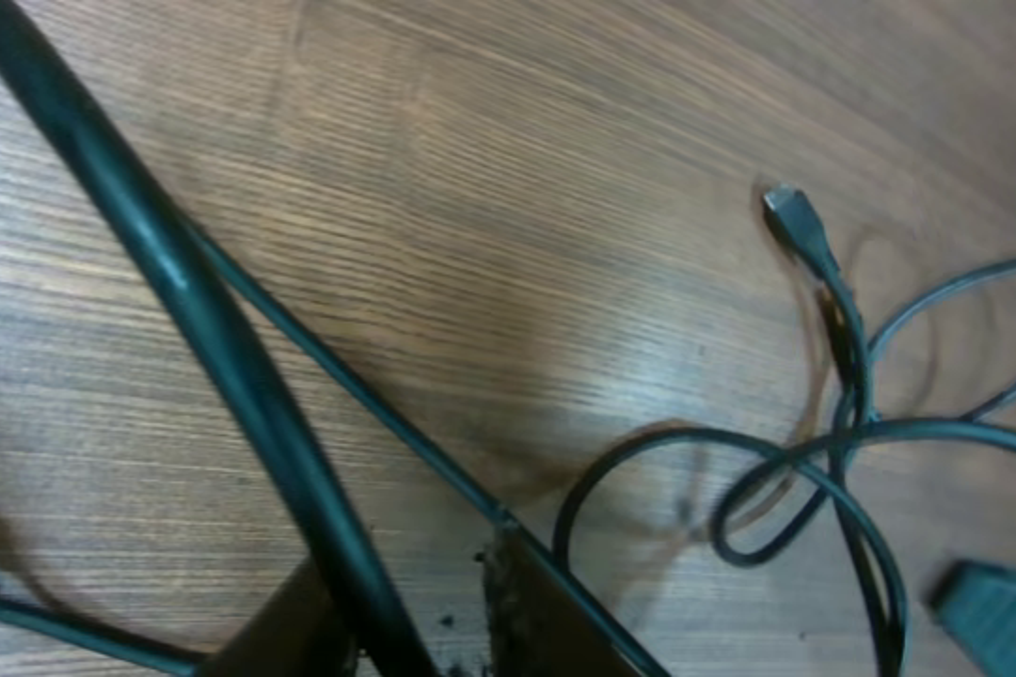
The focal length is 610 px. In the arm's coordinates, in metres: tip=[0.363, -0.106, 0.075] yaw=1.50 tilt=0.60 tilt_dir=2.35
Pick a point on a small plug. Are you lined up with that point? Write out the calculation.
Small plug: pixel (793, 219)
Going straight down, the gripper lands at: (303, 451)
Offset right in the picture ≈ 0.200 m
Offset up in the picture ≈ 0.081 m
Picture right, in the arm's axes = (cos(yaw), sin(yaw)) = (cos(1.50), sin(1.50)) = (0.071, 0.997)
Picture up, in the arm's axes = (-sin(yaw), cos(yaw)) = (-0.997, 0.071)
Move = offset right · picture right + offset up · picture up = 0.200 · (0.071, 0.997) + 0.081 · (-0.997, 0.071) = (-0.067, 0.205) m
Goal = tip + move = (0.363, -0.106) + (-0.067, 0.205) = (0.296, 0.099) m
Length of the move = √((-0.067)² + 0.205²) = 0.216 m
Lined up (within 0.02 m)? 0.216 ≥ 0.02, so no
